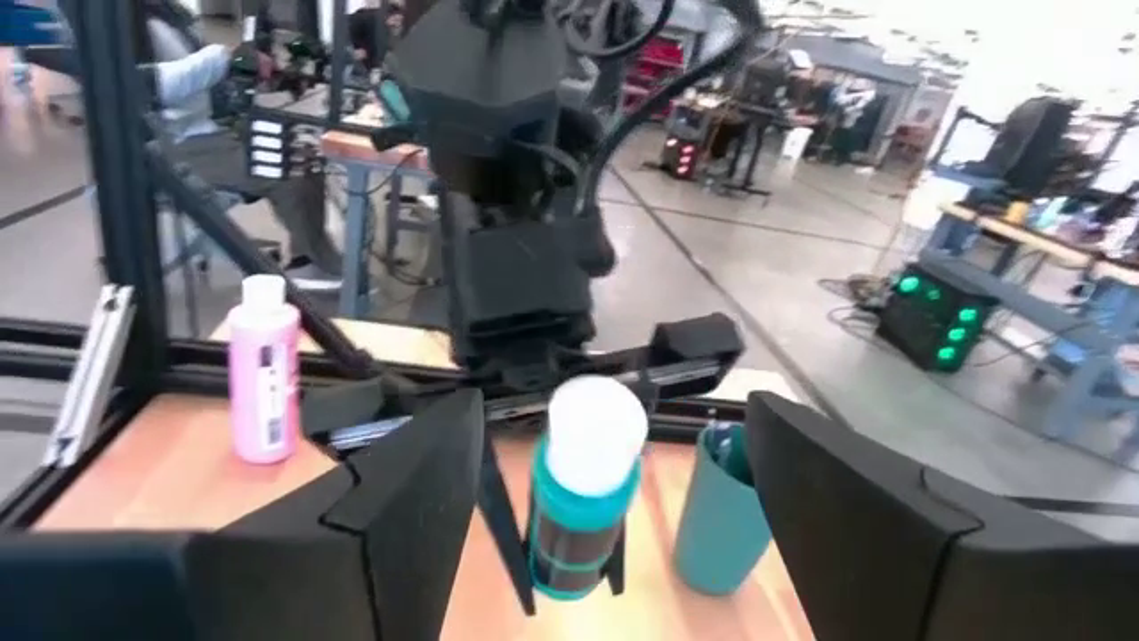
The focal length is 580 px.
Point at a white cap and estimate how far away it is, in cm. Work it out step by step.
Pixel: (598, 419)
Endpoints: (594, 496), (599, 377)
Span in the image = √((599 - 594)² + (496 - 377)²) = 119 px
Actual span ≈ 3.3 cm
Depth = focal length × actual span / span in the image = 580 × 3.3 / 119 = 16.1 cm
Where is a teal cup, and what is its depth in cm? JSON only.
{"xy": [725, 533], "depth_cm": 43.6}
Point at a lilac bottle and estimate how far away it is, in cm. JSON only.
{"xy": [262, 319], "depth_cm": 44.6}
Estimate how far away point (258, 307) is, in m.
0.448
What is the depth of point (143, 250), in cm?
49.6
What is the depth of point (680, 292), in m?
3.479
